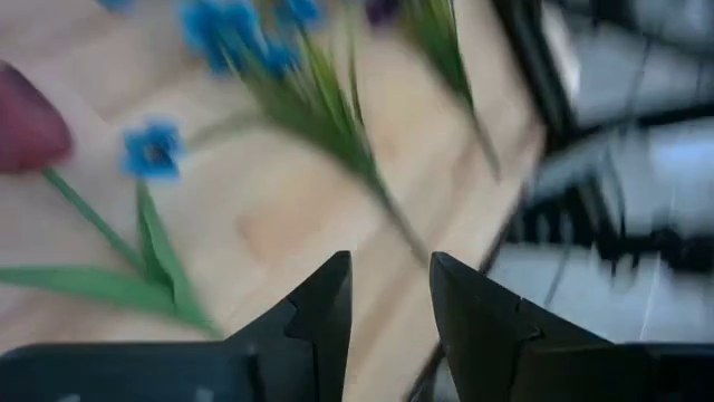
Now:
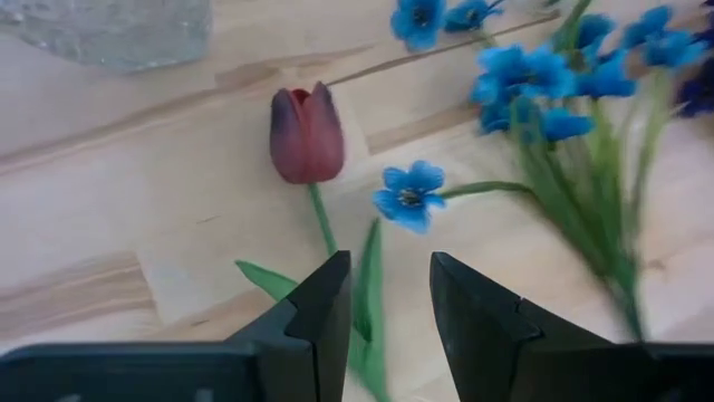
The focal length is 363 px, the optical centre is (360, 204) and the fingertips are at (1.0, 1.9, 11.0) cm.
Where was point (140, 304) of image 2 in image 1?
out of view
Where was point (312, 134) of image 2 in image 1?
[16, 120]
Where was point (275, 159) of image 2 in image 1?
out of view
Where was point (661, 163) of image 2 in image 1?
[363, 67]
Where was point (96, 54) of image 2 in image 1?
out of view
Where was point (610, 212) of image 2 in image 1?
[339, 117]
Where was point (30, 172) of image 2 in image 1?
out of view
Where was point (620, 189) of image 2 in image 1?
[342, 96]
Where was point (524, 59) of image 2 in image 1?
[215, 7]
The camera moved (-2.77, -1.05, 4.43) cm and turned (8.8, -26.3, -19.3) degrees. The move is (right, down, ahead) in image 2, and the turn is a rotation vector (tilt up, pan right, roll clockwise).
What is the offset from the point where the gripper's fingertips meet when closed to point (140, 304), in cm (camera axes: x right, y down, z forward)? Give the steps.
Same point in image 1: out of view, so can't triangulate
Depth by eye: about 17.1 cm
Right of the camera: about -10.5 cm
Down from the camera: about 4.8 cm
From the fingertips = (right, down, depth) - fingertips = (-10.5, 4.8, 17.1) - (1.0, 1.9, 11.0) = (-11.5, 2.9, 6.1) cm
Between the fingers? no
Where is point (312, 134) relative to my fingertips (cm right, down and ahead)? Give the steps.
Same point in image 1: (16, 120)
Lens distortion: small, but the shift is too small to rely on once the turn is undone
Depth by eye: about 15.8 cm
Right of the camera = (x - centre x) * depth / focal length = (312 - 360) * 15.8 / 363 = -2.1 cm
Down from the camera = (y - centre y) * depth / focal length = (134 - 204) * 15.8 / 363 = -3.0 cm
From the fingertips = (right, down, depth) - fingertips = (-2.1, -3.0, 15.8) - (1.0, 1.9, 11.0) = (-3.1, -4.9, 4.8) cm
Between the fingers? no
